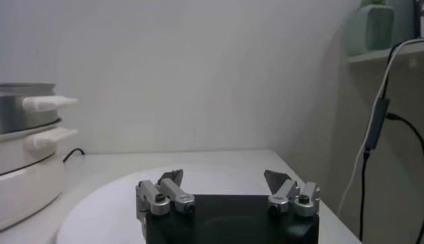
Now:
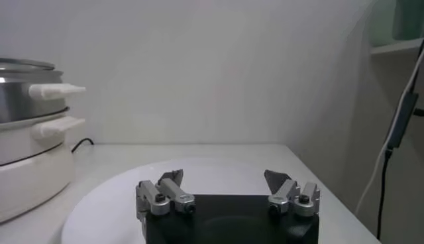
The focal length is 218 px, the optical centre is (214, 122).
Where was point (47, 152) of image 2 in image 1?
[39, 163]
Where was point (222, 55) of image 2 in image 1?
[209, 65]
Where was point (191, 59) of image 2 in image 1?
[180, 69]
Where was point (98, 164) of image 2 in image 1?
[89, 173]
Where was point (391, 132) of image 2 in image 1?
[366, 135]
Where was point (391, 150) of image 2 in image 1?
[368, 152]
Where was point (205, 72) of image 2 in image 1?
[193, 81]
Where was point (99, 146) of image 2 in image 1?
[89, 156]
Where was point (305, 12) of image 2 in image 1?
[286, 24]
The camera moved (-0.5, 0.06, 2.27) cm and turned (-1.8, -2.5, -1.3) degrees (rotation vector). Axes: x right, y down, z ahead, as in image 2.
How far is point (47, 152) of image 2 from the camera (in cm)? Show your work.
Match in image 1: (39, 163)
Lens distortion: small
Without the rotation = (39, 163) rotated by (1.8, 2.5, 1.3) degrees = (54, 151)
Parallax in x = 54 - 47 = 7 px, too small to triangulate
Depth by eye ≈ 34.0 cm
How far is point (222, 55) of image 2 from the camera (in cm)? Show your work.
Match in image 1: (209, 65)
Lens distortion: small
Without the rotation = (209, 65) rotated by (1.8, 2.5, 1.3) degrees = (220, 58)
Parallax in y = 58 - 55 = 3 px, too small to triangulate
Depth by eye ≈ 62.5 cm
